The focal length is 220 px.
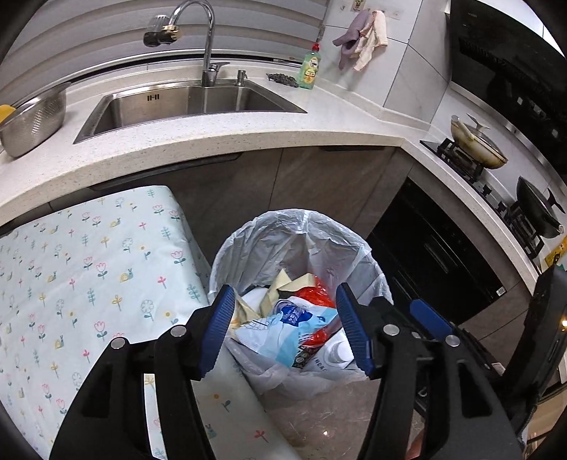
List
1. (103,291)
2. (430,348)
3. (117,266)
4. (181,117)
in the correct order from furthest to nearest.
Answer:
(181,117)
(117,266)
(103,291)
(430,348)

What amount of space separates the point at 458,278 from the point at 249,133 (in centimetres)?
83.2

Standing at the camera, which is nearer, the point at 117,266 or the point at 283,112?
the point at 117,266

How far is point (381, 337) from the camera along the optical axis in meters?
0.07

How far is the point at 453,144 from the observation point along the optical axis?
708mm

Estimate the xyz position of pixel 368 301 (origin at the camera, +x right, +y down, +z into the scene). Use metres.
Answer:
(0.127, 0.107, 0.302)

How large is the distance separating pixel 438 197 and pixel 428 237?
0.17 m

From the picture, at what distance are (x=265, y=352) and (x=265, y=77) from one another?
98.9cm

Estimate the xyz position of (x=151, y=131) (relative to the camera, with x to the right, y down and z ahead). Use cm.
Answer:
(-23.7, -17.7, 31.7)

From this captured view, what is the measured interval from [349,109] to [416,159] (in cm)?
30.0

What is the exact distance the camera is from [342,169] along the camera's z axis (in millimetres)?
637

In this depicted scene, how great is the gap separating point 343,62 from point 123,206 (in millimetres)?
922

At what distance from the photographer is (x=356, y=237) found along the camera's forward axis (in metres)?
0.32

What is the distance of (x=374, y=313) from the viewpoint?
0.290 feet

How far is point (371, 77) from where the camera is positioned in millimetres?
672

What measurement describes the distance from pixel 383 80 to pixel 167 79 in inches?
31.92

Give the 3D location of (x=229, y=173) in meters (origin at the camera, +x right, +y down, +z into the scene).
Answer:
(-0.110, -0.116, 0.431)

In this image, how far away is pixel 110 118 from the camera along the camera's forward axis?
0.47 meters

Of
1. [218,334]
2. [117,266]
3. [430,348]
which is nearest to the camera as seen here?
[430,348]

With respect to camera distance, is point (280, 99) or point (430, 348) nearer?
point (430, 348)

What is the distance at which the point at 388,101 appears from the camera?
68.1 cm

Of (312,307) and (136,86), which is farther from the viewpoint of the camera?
(136,86)

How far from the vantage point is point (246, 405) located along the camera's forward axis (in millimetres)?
155
